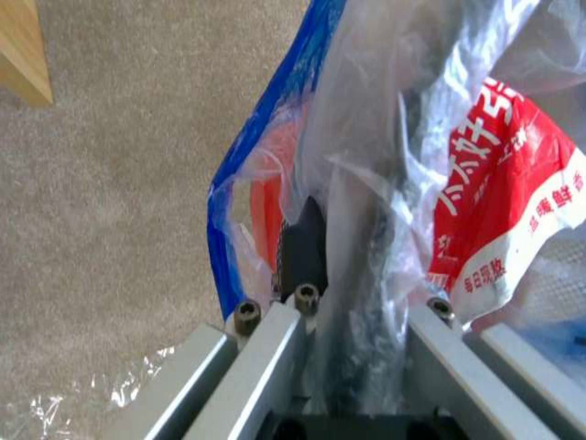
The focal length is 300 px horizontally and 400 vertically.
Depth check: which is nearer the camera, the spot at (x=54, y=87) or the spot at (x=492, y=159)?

The spot at (x=492, y=159).

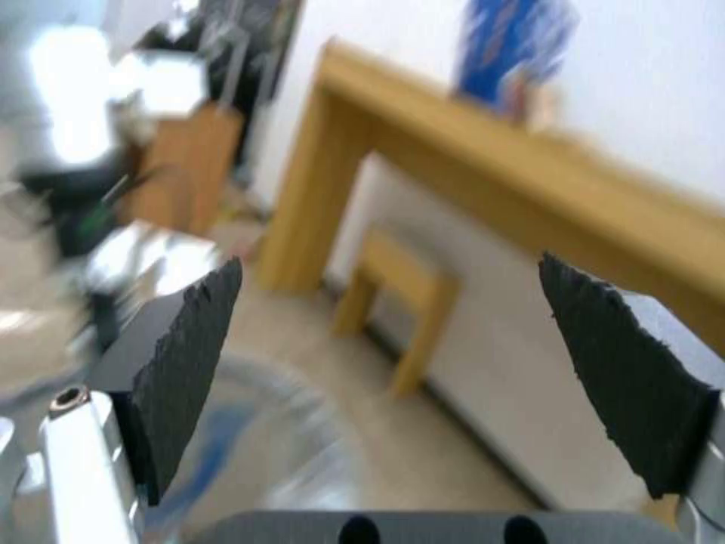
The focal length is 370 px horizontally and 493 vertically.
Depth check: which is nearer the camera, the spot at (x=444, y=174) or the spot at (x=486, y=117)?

The spot at (x=486, y=117).

